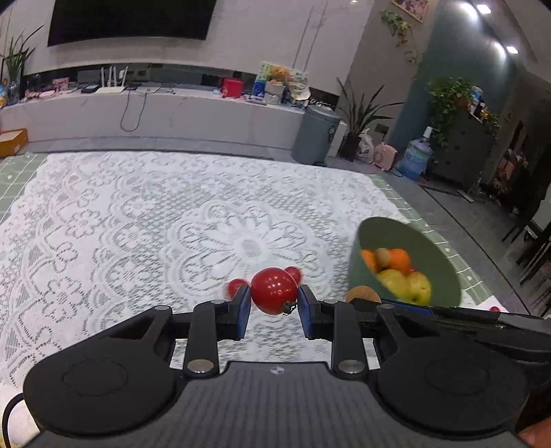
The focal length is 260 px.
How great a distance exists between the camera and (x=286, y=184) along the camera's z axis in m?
0.573

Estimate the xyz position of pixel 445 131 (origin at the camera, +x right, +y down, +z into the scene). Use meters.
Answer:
(1.836, -1.070, 2.207)

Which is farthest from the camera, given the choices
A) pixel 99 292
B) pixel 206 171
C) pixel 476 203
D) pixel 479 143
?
pixel 476 203

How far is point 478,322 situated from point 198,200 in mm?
434

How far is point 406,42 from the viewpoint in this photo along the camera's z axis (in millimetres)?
1692

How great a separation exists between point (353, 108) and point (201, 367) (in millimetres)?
2265

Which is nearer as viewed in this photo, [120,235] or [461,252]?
[120,235]

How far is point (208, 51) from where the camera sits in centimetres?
145.3

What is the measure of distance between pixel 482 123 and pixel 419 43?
137.6 cm

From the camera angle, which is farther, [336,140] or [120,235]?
[336,140]

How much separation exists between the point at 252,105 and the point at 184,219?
147.2 centimetres

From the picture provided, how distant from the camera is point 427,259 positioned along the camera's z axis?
39.4 cm

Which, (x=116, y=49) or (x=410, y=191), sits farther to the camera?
(x=410, y=191)

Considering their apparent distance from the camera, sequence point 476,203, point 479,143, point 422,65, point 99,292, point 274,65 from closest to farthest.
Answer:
1. point 99,292
2. point 274,65
3. point 422,65
4. point 479,143
5. point 476,203

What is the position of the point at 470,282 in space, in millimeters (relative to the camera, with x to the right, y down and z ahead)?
(466, 125, 481)

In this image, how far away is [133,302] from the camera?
0.258m

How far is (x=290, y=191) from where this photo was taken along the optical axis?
552mm

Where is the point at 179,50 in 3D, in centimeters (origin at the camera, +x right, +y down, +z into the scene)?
(-67.8, -125.5, 137.9)

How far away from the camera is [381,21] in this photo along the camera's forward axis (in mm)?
1542

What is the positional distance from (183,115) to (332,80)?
1.248 m

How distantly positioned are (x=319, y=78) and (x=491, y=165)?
3541mm

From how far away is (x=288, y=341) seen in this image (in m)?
0.279

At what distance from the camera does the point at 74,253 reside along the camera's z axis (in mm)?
272
